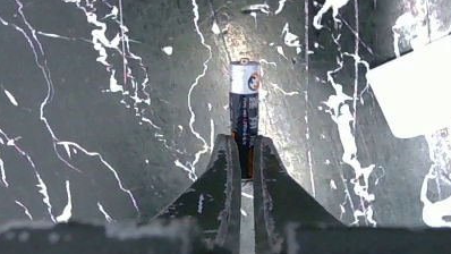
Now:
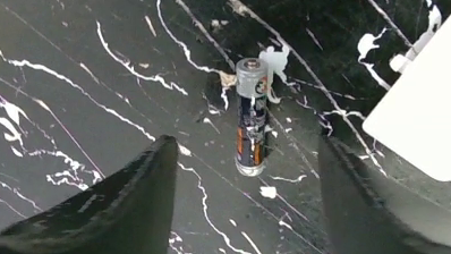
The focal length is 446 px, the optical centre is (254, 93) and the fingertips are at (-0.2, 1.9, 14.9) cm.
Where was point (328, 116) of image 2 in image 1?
[345, 56]
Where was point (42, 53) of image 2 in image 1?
out of view
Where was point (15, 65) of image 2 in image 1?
out of view
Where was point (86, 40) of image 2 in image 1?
out of view
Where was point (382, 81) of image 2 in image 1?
[397, 49]
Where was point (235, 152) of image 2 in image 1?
[259, 49]
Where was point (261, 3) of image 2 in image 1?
out of view
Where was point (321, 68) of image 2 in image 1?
[365, 20]
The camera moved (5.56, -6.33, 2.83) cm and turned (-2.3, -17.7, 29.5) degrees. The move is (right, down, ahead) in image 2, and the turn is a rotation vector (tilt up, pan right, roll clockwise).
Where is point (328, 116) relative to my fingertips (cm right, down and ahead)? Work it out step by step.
In image 1: (345, 56)
Lens distortion: small
Corrected for the turn = (345, 56) rotated by (2.3, 17.7, -29.5) degrees = (457, -49)
Shift in y = -49 - 116 = -165 px
Pixels from centre = -49 - 93 = -142 px
Depth = (focal length * move down - pixels from centre * move ahead) / shift = (446 * (-6.33) - (-142) * 2.83) / (-165) = (-2823.18 - (-401.86)) / (-165) = -2421.32 / (-165) = 14.7 cm
Right of the camera = (x - centre x) * depth / focal length = (328 - 254) * 14.7 / 446 = 2.4 cm
Down from the camera = (y - centre y) * depth / focal length = (116 - 93) * 14.7 / 446 = 0.8 cm
Offset = (right, down, depth) - fingertips = (2.4, 0.8, 14.7) - (-0.2, 1.9, 14.9) = (2.6, -1.1, -0.2) cm
Would the fingertips close on that exact spot? maybe
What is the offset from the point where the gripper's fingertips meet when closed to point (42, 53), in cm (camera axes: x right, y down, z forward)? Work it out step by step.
In image 1: out of view, so can't triangulate
Depth by eye ~ 17.1 cm
Right of the camera = (x - centre x) * depth / focal length = (42 - 254) * 17.1 / 446 = -8.1 cm
Down from the camera = (y - centre y) * depth / focal length = (53 - 93) * 17.1 / 446 = -1.5 cm
Offset = (right, down, depth) - fingertips = (-8.1, -1.5, 17.1) - (-0.2, 1.9, 14.9) = (-7.9, -3.4, 2.2) cm
Would the fingertips close on that exact spot? no
